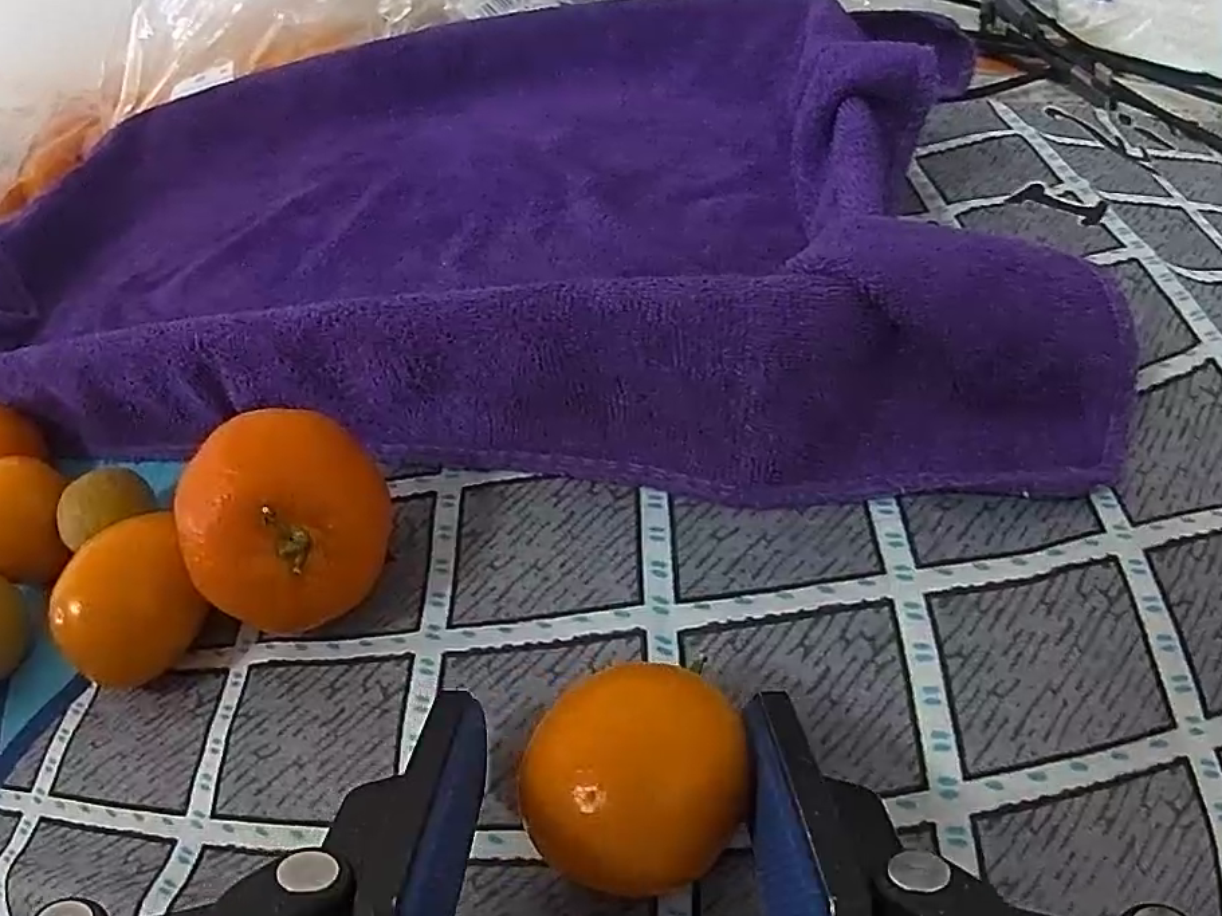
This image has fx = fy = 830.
Query: For a two-finger grasp, how wide is the large orange at 636,775? Tell me briefly.
Result: The large orange at 636,775 has a width of 2.8cm.
Query: Given the large orange at 636,775 and the purple towel, return the one closer to the camera. Use a full sentence.
Result: Between the large orange at 636,775 and the purple towel, the one that comes first in depth is the large orange.
